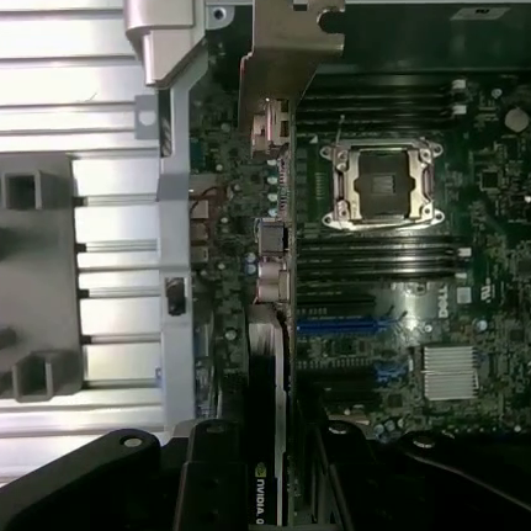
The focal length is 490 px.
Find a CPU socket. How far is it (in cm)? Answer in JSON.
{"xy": [383, 176], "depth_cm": 40.0}
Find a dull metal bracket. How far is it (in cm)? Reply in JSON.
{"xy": [290, 40], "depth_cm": 12.0}
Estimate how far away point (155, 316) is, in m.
0.420
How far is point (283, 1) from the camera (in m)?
0.120
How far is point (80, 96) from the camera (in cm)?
41.4
